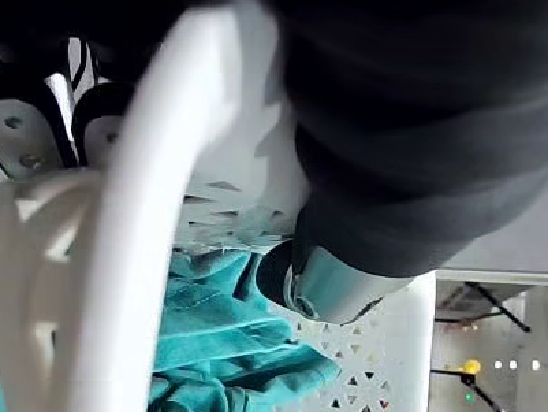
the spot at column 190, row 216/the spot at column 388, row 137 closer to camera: the spot at column 388, row 137
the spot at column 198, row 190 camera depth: 3.1 inches
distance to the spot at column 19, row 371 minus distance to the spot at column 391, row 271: -1.2 inches
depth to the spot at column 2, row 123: 3.5 inches
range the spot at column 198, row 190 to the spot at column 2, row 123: 2.1 inches
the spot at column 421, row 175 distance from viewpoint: 2.7 inches
